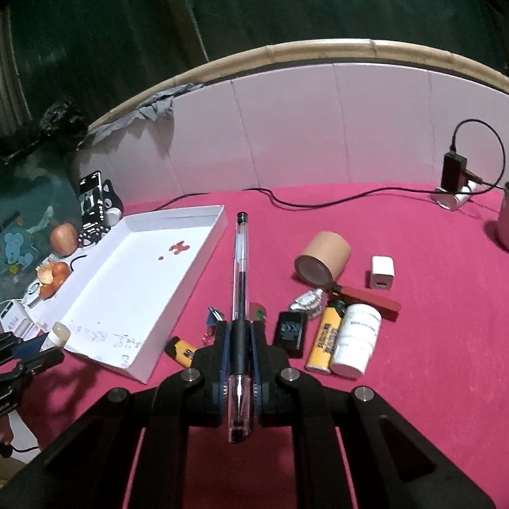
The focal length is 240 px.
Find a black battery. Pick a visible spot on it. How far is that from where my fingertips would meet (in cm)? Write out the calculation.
Where the fingertips would meet: pixel (240, 330), depth ≈ 12.9 cm
Black battery: pixel (291, 333), depth ≈ 21.4 cm
Forward = object depth - fingertip depth = 21.4 - 12.9 = 8.5 cm
Right of the fingertips ≈ 4.7 cm
Down from the fingertips ≈ 2.7 cm
Total distance = √(forward² + right² + down²) = √(8.5² + 4.7² + 2.7²) = 10.1 cm
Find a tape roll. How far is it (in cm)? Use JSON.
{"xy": [322, 257], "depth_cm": 24.1}
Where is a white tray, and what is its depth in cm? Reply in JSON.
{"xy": [216, 235], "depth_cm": 37.8}
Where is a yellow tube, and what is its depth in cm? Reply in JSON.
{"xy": [326, 339], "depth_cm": 20.6}
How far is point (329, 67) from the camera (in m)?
0.301
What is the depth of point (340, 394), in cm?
7.3
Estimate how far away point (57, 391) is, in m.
0.227
